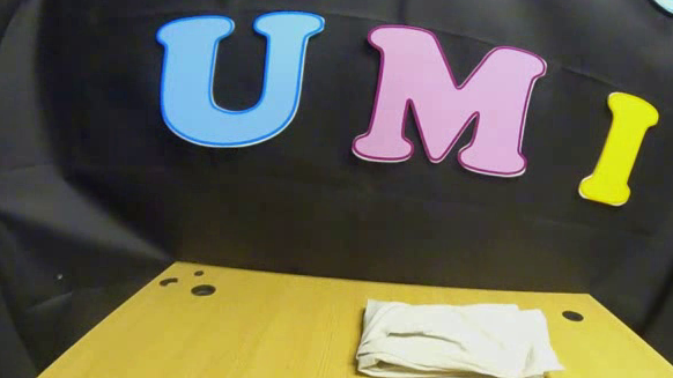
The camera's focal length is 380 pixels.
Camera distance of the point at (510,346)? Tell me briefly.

Somewhere near 20.9 inches.

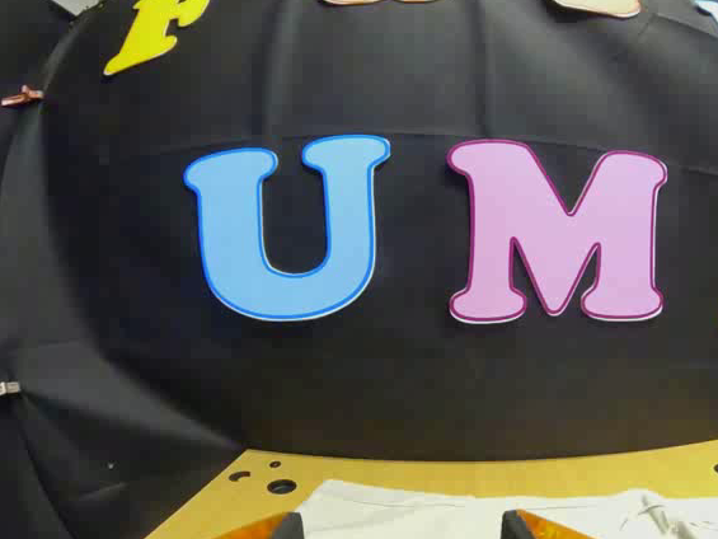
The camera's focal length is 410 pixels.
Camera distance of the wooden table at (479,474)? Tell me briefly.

Somewhere near 23.7 inches.

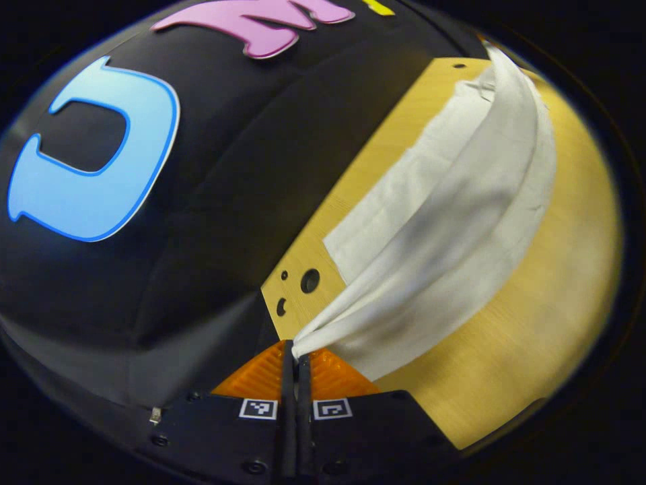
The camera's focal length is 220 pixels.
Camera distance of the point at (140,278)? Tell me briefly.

Somewhere near 11.1 inches.

